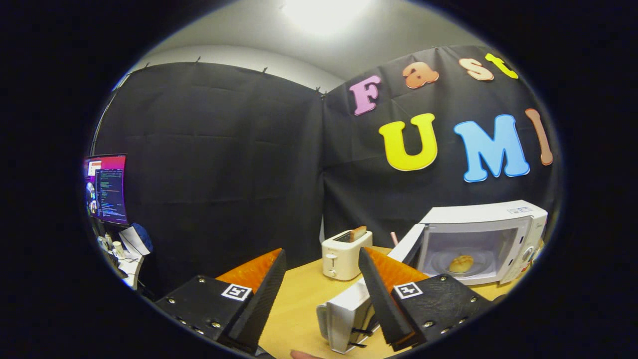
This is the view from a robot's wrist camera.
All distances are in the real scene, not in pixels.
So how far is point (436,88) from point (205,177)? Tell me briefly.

Roughly 49.7 in.

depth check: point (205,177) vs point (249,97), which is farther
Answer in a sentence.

It's point (249,97).

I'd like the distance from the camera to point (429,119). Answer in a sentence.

That's 23.1 in.

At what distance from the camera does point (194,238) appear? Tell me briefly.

Estimated at 22.5 in.

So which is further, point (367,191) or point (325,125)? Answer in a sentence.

Point (325,125) lies farther out.

